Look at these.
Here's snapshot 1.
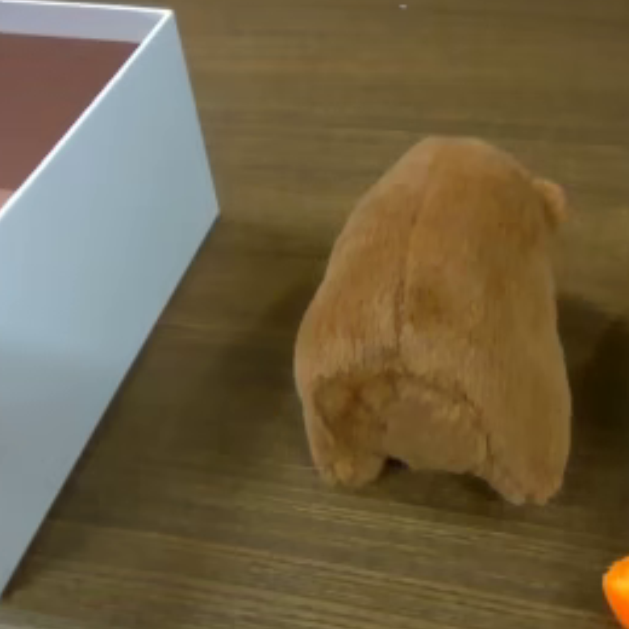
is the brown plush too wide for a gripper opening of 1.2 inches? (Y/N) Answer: Y
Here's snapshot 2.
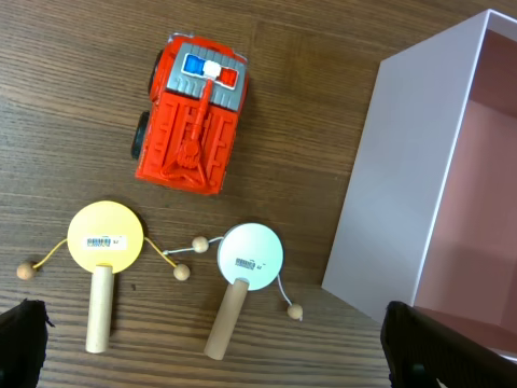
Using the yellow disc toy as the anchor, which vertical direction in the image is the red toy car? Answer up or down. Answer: up
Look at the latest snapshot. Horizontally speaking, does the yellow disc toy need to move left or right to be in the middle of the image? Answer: right
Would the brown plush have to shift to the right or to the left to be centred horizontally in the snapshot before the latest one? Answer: left
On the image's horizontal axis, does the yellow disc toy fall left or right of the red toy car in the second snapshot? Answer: left
